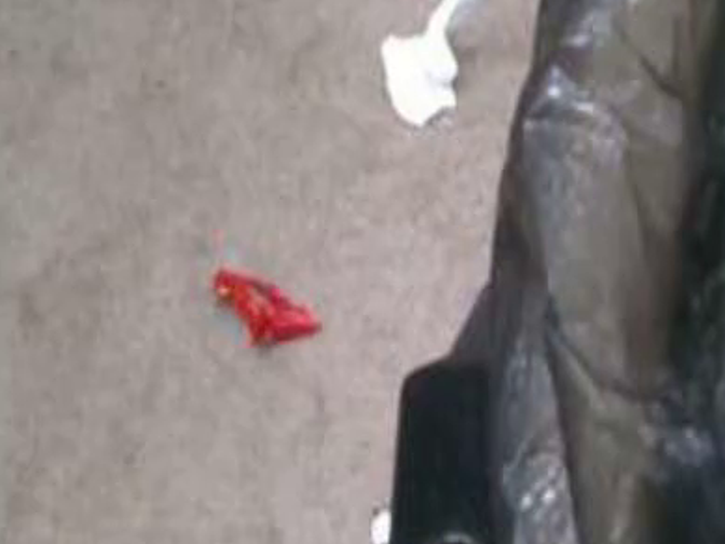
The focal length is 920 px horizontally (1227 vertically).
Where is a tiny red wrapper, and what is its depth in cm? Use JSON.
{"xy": [265, 306], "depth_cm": 68.9}
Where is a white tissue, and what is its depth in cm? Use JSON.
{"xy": [429, 54], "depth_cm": 80.7}
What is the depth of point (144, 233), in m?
0.734
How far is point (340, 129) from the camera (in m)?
0.794
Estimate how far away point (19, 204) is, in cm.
74.7
